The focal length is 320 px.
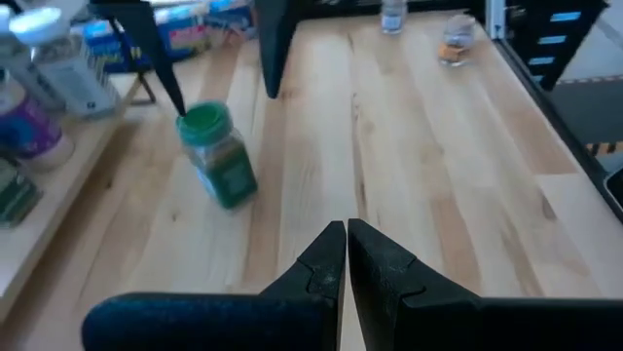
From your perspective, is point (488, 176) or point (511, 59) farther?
point (511, 59)

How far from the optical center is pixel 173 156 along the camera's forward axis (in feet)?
1.25

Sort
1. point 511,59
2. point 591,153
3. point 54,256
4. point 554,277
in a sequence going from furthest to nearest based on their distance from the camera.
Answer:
1. point 511,59
2. point 591,153
3. point 54,256
4. point 554,277

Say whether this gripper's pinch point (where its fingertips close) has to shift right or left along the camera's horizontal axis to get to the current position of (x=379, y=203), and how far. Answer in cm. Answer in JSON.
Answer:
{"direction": "right", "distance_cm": 5.6}

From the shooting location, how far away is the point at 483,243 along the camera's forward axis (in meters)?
0.28

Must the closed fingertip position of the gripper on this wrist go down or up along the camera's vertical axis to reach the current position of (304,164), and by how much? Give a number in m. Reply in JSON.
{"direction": "up", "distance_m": 0.035}

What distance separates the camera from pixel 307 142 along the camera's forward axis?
1.248 feet

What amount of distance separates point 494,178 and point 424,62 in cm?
22.4

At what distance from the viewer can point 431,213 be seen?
1.012ft

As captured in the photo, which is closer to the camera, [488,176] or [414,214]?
[414,214]

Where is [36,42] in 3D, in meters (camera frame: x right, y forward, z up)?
(-0.256, 0.288, 0.125)

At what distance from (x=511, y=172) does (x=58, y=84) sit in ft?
1.58

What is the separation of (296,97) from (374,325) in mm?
390

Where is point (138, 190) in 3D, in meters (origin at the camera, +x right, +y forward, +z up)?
(-0.195, 0.350, -0.014)

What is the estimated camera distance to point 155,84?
18.95 inches

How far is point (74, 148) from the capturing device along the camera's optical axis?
1.095 ft

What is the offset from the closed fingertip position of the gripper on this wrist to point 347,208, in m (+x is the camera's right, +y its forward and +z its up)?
(0.024, 0.209, -0.011)

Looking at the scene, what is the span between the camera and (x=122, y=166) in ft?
1.23

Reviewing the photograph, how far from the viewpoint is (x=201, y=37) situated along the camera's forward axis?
0.52 meters

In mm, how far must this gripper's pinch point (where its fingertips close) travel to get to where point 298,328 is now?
76

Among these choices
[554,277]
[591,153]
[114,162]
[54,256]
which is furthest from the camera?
[114,162]

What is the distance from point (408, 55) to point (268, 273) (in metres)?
0.39

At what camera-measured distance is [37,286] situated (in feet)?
0.94

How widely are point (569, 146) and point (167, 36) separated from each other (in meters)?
0.57

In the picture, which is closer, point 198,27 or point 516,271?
point 516,271

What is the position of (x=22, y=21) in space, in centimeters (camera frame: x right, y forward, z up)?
(-26.7, 28.7, 14.3)

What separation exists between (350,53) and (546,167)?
31.3cm
